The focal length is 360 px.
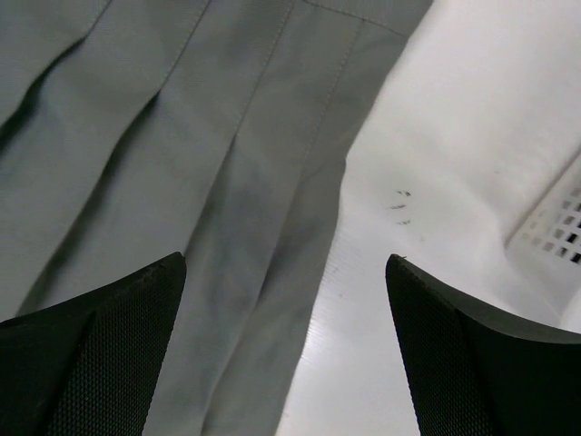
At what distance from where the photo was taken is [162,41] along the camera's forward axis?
20.7 centimetres

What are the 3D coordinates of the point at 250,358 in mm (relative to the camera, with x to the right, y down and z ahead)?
(-39, 115, 286)

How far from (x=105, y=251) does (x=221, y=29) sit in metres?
0.160

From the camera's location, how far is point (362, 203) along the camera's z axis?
0.260 m

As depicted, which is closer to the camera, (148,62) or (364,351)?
(148,62)

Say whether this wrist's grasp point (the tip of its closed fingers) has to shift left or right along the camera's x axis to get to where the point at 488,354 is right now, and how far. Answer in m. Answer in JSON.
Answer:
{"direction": "right", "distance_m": 0.043}

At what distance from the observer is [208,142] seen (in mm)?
229

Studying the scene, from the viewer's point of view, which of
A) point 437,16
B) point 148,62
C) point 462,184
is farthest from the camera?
point 462,184

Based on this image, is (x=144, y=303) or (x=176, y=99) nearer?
(x=144, y=303)

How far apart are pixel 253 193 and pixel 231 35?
9.9cm

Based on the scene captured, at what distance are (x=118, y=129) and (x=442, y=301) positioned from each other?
0.203 metres

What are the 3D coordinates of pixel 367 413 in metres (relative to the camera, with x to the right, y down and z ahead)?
(0.062, 0.180, 0.320)

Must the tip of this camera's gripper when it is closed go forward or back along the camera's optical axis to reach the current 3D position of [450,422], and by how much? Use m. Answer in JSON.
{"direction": "back", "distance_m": 0.064}

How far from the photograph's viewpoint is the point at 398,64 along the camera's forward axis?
0.234m

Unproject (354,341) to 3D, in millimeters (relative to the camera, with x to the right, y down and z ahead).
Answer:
(46, 104, 295)

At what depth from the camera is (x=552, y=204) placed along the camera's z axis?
0.848 ft

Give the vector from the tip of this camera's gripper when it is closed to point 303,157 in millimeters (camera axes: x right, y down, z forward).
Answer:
(9, -59, 95)

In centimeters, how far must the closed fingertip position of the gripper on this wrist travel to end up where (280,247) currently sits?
11.2

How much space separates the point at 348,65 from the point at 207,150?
0.349ft

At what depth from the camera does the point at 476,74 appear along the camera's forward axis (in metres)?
0.243

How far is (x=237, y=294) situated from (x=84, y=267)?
105 millimetres

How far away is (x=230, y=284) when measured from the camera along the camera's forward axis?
26.4cm

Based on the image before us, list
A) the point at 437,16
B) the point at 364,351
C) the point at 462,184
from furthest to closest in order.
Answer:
the point at 364,351 → the point at 462,184 → the point at 437,16

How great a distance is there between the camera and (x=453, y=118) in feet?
0.820

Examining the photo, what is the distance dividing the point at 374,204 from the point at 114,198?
177mm

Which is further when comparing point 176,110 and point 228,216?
point 228,216

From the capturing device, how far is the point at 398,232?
271mm
